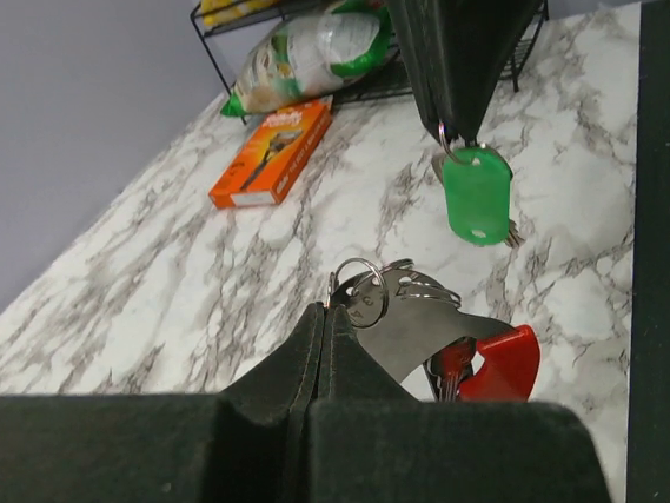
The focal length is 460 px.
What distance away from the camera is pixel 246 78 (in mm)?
668

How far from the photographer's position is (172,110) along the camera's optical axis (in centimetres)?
84.4

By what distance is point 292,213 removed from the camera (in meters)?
0.51

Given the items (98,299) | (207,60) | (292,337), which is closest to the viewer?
(292,337)

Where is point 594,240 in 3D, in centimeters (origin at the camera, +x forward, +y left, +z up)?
(33.1, -19.0, 0.8)

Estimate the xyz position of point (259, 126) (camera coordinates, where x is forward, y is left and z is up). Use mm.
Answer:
(657, 106, 176)

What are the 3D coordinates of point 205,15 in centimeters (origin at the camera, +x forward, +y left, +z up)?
(63.8, 17.8, 32.3)

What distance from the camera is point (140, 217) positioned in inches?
25.93

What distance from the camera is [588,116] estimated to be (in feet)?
1.43

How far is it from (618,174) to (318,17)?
1.383ft

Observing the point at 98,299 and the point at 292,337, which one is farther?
the point at 98,299

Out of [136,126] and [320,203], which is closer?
[320,203]

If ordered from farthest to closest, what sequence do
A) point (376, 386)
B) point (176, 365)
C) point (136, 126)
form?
point (136, 126) > point (176, 365) > point (376, 386)

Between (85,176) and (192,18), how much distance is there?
0.29 m

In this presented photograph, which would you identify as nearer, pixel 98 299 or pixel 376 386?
pixel 376 386

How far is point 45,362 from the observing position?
0.49 metres

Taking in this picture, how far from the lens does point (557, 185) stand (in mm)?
384

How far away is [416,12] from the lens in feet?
0.43

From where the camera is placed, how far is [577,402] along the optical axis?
0.843ft

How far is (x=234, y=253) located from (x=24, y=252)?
35.5 centimetres

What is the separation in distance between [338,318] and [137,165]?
0.76 meters

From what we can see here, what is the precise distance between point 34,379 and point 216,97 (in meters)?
0.63

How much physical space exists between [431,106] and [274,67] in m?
0.56
